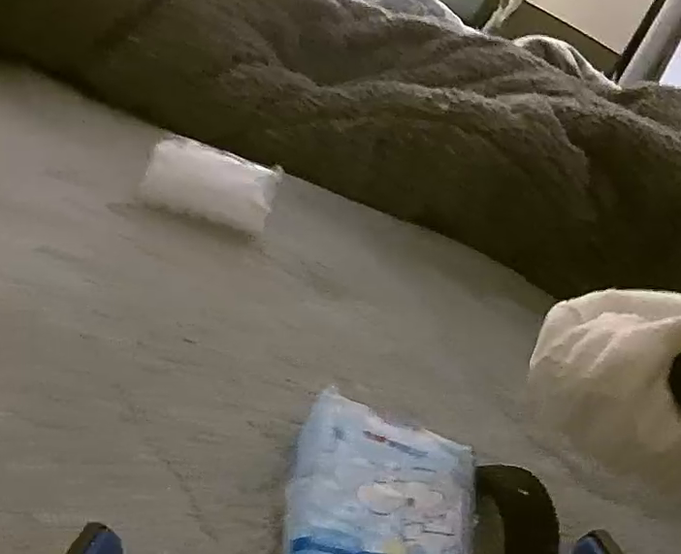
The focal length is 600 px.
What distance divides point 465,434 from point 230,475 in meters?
0.098

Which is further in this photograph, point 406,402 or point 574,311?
point 406,402

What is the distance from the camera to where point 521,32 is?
6.427 feet

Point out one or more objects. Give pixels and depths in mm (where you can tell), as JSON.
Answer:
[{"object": "blue tissue pack", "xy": [381, 521], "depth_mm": 145}, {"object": "dark fleece blanket", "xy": [444, 114], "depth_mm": 332}, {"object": "clear plastic wrapper", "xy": [207, 190]}, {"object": "black curved band", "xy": [522, 531]}]

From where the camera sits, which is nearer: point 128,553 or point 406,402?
point 128,553

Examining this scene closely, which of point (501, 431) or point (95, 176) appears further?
point (95, 176)

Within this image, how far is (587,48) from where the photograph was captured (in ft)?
6.155

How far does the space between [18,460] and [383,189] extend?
0.818 ft

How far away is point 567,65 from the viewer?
0.786 meters

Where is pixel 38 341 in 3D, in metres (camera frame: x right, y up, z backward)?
(-0.099, -0.018, -0.177)

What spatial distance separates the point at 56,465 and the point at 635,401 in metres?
0.158

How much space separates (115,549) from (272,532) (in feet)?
0.201

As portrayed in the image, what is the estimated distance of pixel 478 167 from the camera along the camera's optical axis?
0.327 metres

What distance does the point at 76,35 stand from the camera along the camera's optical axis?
0.329m

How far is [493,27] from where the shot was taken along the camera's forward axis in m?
1.903

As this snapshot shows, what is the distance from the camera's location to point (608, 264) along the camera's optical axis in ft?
1.055

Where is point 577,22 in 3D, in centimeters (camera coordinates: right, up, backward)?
(82.5, 92.9, -186.9)

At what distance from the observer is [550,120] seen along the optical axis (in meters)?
0.335
